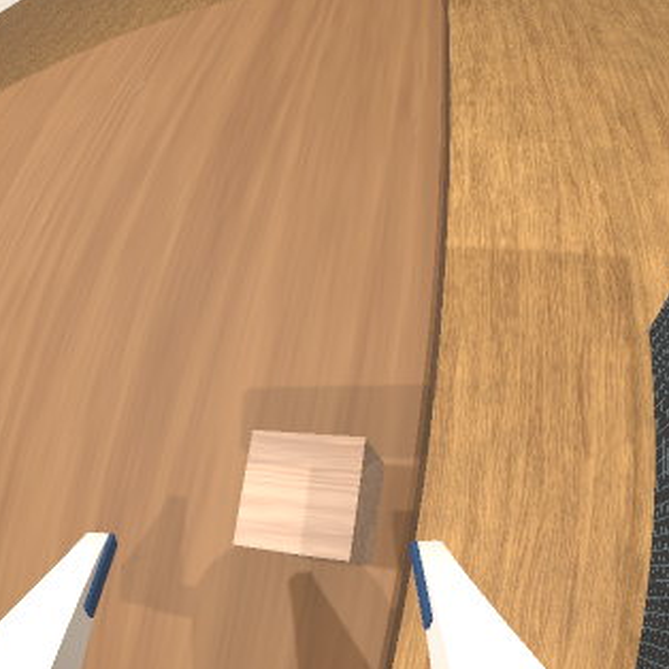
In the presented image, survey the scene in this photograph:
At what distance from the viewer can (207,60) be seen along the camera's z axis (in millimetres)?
356

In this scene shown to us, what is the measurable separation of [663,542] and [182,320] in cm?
74.6

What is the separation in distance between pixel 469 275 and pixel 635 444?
43.6cm

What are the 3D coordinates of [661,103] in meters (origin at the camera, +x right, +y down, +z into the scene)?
(0.850, -0.627, 1.052)

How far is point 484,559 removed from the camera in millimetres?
720

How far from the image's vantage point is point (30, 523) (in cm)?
21.0

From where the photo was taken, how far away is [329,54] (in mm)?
314

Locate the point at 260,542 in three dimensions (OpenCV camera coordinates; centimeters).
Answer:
(-2.2, 6.2, 14.3)

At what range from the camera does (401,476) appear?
17.9cm

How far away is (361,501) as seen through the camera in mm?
146

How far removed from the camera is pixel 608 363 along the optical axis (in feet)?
2.659

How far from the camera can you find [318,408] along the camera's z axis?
199mm
